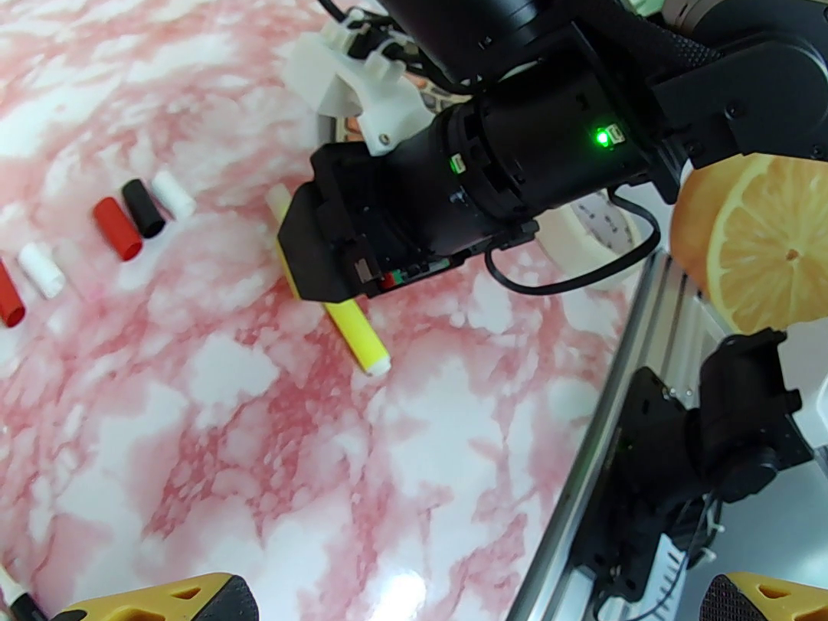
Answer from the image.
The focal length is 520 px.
My fingers need to get to the red cap @ (x=113, y=222). Left or right, up or down, forward or back, by how much each (millimeters)? Positive means left and down and forward. -> [+179, -48, +170]
Does the yellow pen @ (x=348, y=318) lie on the left-hand or right-hand side of the gripper? -> left
Measured only along the gripper's pointing direction, how far away from the fingertips is the yellow pen @ (x=348, y=318) (millimeters)? -> 198
